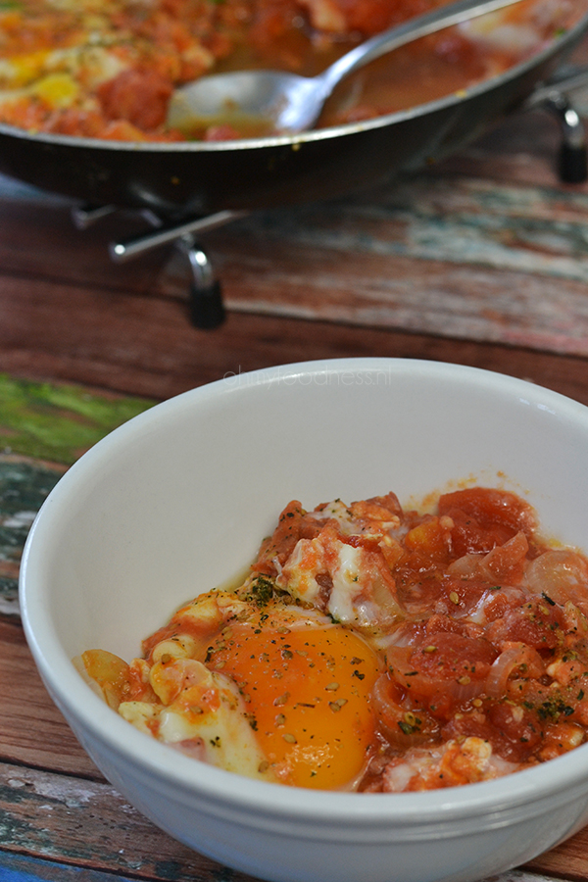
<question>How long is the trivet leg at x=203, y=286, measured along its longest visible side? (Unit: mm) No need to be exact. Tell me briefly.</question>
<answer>Best guess, 32mm.</answer>
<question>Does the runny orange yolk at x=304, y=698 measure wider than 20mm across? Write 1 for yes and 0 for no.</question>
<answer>1</answer>
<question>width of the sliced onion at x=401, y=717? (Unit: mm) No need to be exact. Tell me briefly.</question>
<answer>roughly 9mm</answer>
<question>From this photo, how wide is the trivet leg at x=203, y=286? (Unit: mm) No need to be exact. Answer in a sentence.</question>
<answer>I'd estimate 10mm.</answer>
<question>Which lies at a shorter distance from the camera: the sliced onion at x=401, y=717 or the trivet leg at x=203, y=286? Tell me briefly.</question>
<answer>The sliced onion.</answer>
